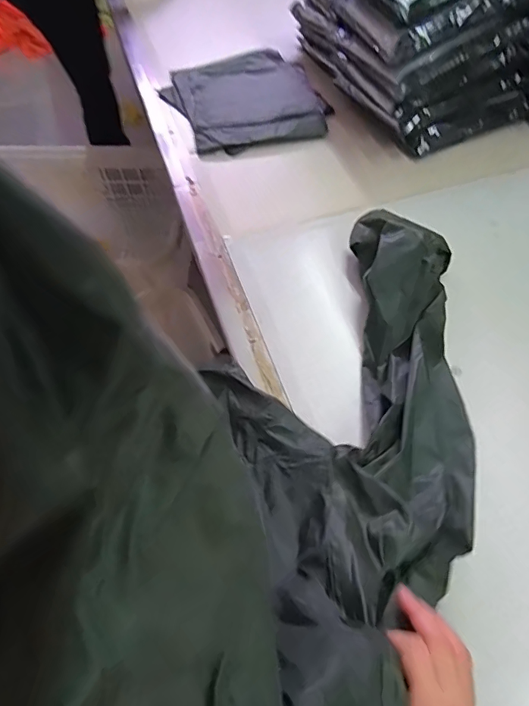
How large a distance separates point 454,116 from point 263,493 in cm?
82.3

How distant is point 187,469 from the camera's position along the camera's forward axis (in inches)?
7.23

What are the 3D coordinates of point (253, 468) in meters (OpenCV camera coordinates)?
(-0.012, 0.135, 0.542)

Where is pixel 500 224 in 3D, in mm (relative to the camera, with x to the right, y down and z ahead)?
(409, -222, 799)

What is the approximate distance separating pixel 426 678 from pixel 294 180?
0.80 meters

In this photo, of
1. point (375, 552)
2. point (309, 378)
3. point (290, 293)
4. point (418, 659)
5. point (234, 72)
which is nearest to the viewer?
point (418, 659)

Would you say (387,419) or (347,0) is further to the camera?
(347,0)

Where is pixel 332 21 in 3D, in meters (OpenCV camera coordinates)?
(0.138, -0.669, 0.960)

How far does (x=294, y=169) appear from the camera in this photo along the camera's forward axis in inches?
35.77

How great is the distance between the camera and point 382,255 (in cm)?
64.5

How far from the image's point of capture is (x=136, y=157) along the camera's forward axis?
1682 millimetres

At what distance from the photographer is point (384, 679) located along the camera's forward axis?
0.923ft

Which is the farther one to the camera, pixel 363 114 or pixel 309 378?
pixel 363 114

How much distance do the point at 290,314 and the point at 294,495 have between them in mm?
302

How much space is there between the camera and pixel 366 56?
0.88 m

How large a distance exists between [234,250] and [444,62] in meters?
0.51

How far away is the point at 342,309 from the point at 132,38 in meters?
1.04

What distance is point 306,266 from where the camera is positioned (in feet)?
2.51

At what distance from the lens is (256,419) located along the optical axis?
22.40 inches

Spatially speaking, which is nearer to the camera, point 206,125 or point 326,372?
point 326,372

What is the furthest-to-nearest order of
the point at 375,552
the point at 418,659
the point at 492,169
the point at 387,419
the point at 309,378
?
the point at 492,169
the point at 309,378
the point at 387,419
the point at 375,552
the point at 418,659

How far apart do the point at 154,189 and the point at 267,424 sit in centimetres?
147.4

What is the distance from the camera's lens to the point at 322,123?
98.4 centimetres
